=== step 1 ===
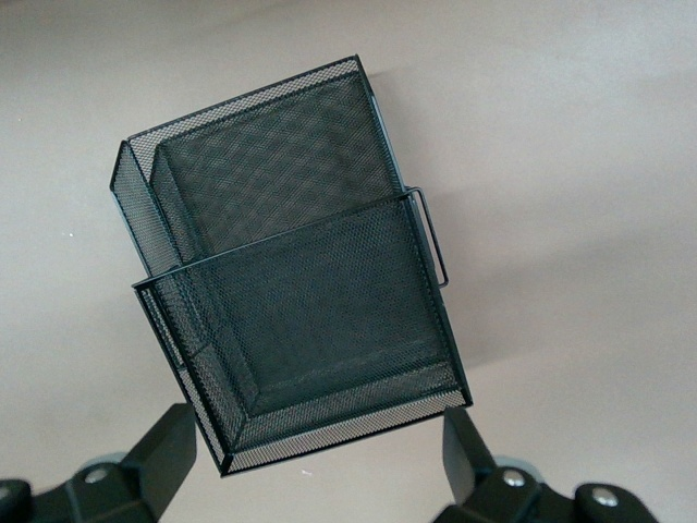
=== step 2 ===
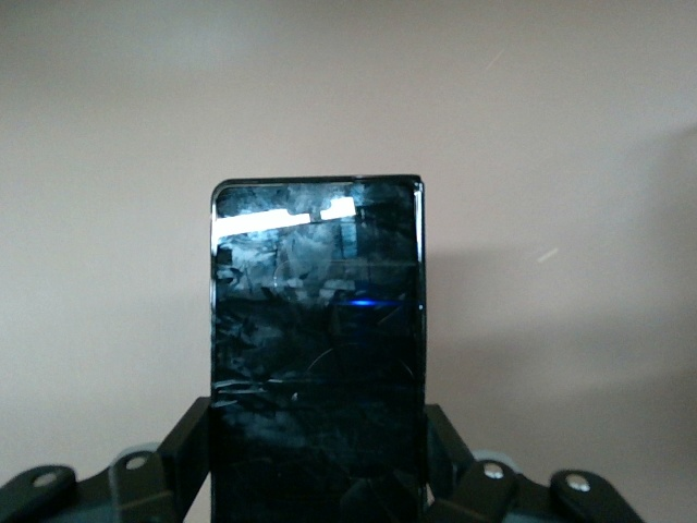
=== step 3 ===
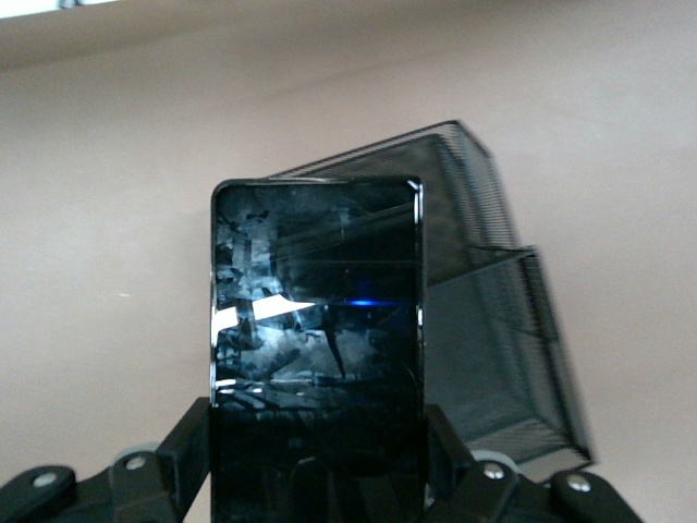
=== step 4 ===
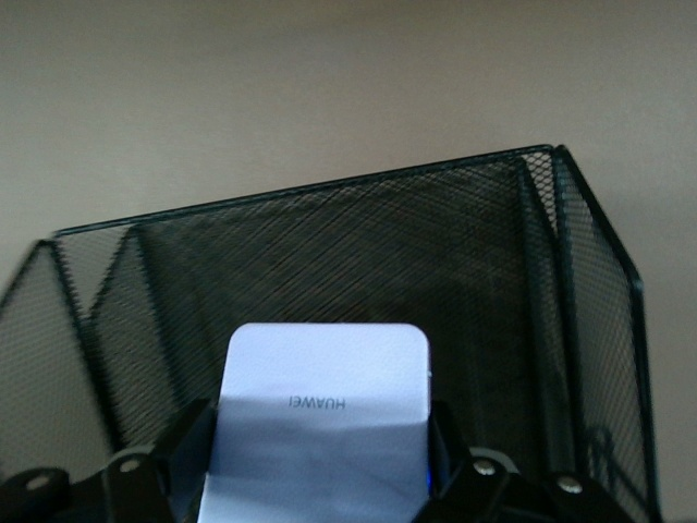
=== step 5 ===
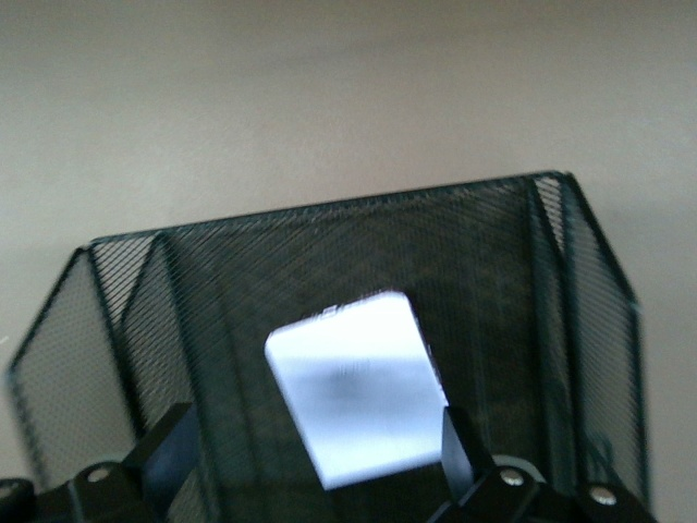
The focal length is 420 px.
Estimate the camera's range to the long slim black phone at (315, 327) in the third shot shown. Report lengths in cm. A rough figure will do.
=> Looks like 14 centimetres.
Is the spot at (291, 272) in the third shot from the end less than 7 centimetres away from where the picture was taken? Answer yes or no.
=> no
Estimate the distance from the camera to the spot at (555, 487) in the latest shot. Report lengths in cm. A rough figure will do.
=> 28 centimetres.
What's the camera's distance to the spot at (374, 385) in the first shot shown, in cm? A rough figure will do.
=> The spot at (374, 385) in the first shot shown sits about 47 centimetres away.
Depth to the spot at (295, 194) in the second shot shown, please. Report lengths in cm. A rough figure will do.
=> Estimated at 14 centimetres.
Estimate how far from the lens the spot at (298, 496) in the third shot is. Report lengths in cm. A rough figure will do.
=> I'd say 14 centimetres.
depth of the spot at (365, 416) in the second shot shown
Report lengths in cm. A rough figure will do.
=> I'd say 14 centimetres.
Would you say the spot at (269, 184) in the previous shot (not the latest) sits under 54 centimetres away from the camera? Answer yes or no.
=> yes
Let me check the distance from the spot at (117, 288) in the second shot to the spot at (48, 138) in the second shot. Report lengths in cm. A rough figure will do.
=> The distance is about 13 centimetres.
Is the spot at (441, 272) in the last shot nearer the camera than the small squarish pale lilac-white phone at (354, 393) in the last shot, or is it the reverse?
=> The small squarish pale lilac-white phone at (354, 393) in the last shot, by the look of it.
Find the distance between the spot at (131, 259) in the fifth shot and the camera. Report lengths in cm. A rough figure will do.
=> Around 25 centimetres.
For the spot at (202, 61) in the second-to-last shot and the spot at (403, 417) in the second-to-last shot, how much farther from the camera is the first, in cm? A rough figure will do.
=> 11 centimetres more distance.
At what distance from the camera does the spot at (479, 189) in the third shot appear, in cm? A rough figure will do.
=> Somewhere near 40 centimetres.
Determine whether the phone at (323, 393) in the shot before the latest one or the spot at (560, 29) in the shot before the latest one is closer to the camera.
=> The phone at (323, 393) in the shot before the latest one is nearer.
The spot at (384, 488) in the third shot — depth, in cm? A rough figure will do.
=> About 14 centimetres from the camera.
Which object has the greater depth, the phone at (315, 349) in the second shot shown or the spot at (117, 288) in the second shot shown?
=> Probably the spot at (117, 288) in the second shot shown.
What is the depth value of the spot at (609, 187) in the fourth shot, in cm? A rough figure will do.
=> Around 24 centimetres.
